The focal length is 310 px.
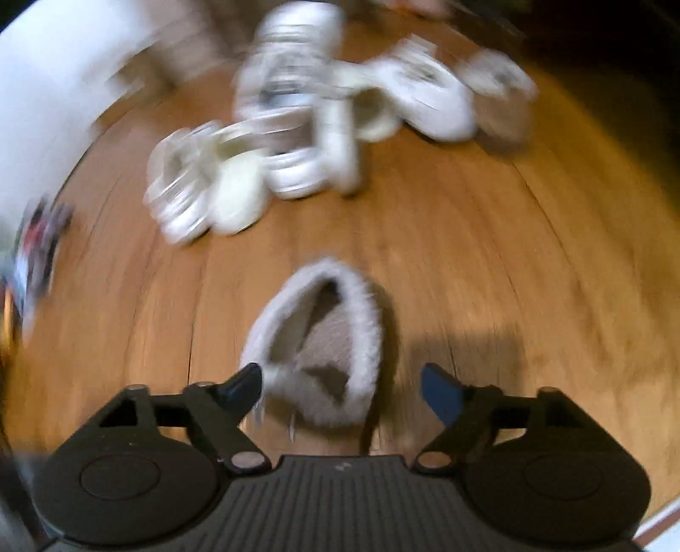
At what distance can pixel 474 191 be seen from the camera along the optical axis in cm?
31.2

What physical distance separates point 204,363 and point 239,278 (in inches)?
4.23

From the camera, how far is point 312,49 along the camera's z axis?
0.30 m

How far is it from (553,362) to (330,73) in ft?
1.28

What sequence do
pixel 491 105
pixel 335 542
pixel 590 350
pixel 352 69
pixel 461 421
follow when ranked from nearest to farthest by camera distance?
pixel 335 542
pixel 461 421
pixel 590 350
pixel 491 105
pixel 352 69

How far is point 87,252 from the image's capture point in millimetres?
595

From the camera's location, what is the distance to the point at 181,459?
0.05 meters

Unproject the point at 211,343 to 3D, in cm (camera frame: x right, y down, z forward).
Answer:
(-14.7, 5.6, 33.2)

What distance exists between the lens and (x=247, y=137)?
1.400 feet

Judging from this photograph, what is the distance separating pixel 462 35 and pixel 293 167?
23.68 inches

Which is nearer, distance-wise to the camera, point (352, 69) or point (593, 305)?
point (593, 305)

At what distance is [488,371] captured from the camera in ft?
0.75

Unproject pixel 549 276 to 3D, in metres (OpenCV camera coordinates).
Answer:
(0.186, -0.015, 0.243)

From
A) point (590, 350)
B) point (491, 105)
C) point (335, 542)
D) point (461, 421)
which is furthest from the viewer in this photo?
point (491, 105)

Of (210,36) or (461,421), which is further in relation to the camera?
(210,36)

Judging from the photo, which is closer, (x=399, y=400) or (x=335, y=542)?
(x=335, y=542)

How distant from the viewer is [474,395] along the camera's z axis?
0.09 meters

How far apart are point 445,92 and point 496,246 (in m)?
0.20

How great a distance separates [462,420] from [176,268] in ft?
1.47

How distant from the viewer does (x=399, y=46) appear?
57.8 cm

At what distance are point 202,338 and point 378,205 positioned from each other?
0.25m

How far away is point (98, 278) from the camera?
0.51 meters

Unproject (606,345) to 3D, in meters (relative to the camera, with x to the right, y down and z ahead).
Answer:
(0.223, 0.043, 0.198)
